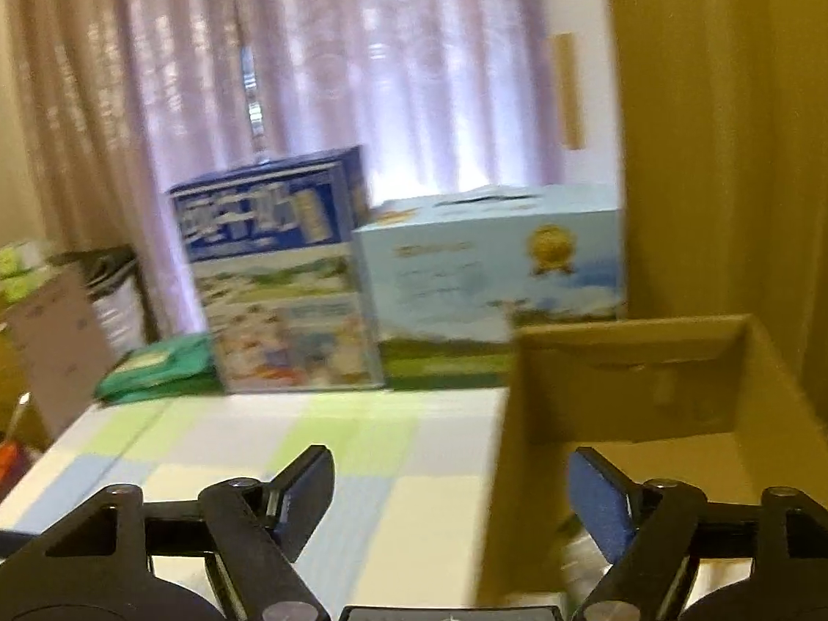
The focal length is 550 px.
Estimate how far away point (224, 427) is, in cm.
60.5
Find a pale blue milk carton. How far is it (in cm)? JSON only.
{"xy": [461, 270], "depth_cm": 55.8}
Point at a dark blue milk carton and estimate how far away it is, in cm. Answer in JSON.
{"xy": [266, 233], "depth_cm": 56.7}
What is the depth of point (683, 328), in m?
0.431
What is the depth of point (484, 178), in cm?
142.8
